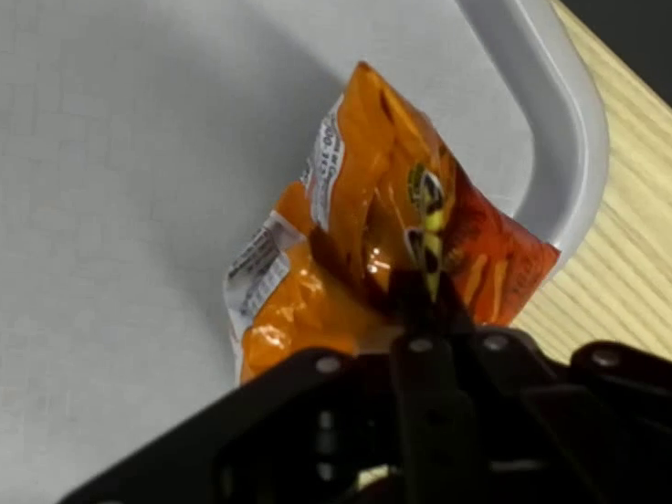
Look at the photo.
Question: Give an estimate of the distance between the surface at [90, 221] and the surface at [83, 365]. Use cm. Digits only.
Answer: 5.7

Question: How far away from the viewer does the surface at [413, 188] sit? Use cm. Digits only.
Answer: 15.0

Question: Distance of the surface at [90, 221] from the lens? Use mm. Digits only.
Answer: 230

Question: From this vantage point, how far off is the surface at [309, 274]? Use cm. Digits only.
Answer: 15.9

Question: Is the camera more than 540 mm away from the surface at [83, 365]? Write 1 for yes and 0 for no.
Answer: 0

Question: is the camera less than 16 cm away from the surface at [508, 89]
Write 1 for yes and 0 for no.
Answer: 0

